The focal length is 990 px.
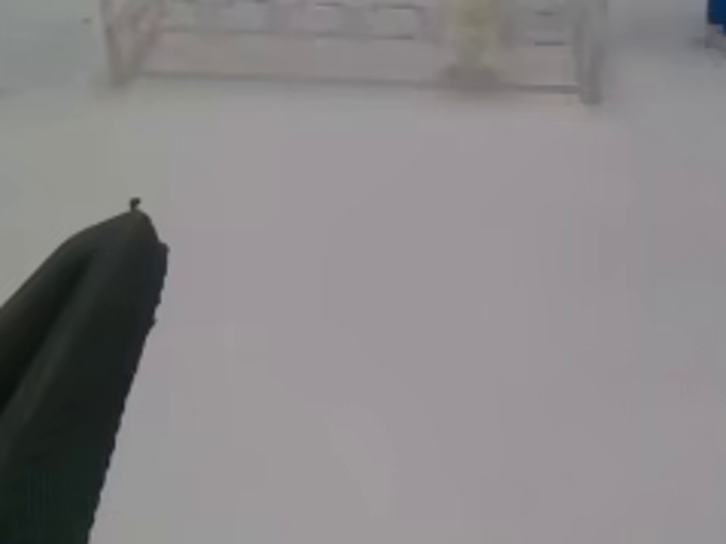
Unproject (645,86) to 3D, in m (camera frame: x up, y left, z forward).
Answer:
(0.093, -0.143, 0.488)

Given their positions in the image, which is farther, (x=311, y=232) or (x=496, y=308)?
(x=311, y=232)

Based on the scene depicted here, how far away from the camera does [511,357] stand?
1.117ft

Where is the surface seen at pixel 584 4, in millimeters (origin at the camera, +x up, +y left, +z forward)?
(128, -107, 468)

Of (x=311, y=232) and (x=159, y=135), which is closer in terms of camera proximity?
(x=311, y=232)

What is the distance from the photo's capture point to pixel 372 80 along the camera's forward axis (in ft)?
1.61

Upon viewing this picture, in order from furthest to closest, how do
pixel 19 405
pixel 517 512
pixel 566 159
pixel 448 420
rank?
pixel 566 159 → pixel 448 420 → pixel 517 512 → pixel 19 405

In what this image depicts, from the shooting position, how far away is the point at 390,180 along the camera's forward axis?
0.43 metres

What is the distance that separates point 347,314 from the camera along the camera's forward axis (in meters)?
0.36

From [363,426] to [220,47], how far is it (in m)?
0.27

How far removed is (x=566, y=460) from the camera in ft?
1.00

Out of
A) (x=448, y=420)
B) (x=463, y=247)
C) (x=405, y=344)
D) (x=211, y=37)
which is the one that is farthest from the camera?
(x=211, y=37)

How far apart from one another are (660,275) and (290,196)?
6.14 inches

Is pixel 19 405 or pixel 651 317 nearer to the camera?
pixel 19 405

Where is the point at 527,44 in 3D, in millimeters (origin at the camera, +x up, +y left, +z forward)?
(113, -82, 489)

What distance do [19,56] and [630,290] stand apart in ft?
1.11

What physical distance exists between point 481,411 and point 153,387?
4.32 inches

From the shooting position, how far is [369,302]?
36.6 cm

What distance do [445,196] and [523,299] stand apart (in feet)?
0.24

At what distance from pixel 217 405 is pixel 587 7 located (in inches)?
10.49

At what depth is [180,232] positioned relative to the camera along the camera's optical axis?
40.1 centimetres

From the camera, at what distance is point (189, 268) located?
0.38m

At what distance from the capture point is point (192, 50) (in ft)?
1.68
